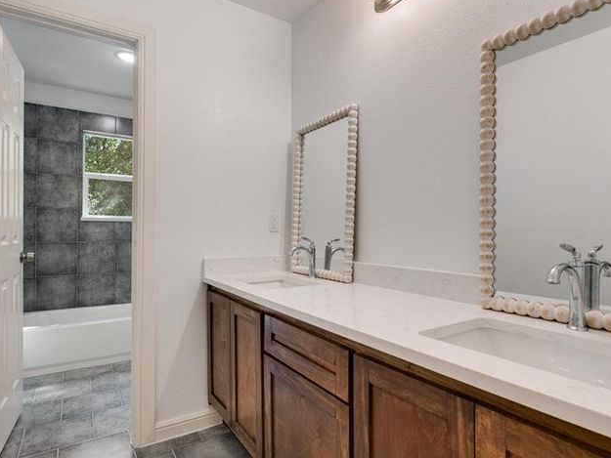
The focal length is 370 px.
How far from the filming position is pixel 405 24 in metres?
1.65

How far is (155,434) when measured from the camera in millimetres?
1937

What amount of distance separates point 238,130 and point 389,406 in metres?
1.81

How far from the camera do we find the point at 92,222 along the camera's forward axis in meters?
3.92

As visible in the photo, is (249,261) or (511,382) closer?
(511,382)

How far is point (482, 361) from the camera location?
2.42 feet

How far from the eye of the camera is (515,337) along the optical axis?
3.50ft

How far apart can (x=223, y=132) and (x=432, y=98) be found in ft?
4.01

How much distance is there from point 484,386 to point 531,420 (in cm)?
9

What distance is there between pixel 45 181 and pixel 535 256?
13.8 feet

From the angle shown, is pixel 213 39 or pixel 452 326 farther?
pixel 213 39

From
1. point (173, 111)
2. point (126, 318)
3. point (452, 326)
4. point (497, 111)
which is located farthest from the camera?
point (126, 318)

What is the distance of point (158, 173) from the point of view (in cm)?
198

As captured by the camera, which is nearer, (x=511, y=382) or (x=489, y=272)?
(x=511, y=382)

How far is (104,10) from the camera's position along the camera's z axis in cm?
188

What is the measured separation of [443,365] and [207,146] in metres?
1.80

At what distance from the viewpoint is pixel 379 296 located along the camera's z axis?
4.97 ft

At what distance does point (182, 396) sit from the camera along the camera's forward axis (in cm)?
204

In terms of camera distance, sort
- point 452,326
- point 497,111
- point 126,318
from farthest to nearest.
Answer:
point 126,318 > point 497,111 > point 452,326

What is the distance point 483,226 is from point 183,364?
1.72 m

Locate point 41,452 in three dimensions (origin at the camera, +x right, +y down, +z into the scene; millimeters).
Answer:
(-1318, 1120, 1835)

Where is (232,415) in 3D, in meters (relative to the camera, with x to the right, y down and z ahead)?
(-0.36, 0.92, 1.80)

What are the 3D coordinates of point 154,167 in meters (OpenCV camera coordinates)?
(-0.79, -0.32, 1.95)
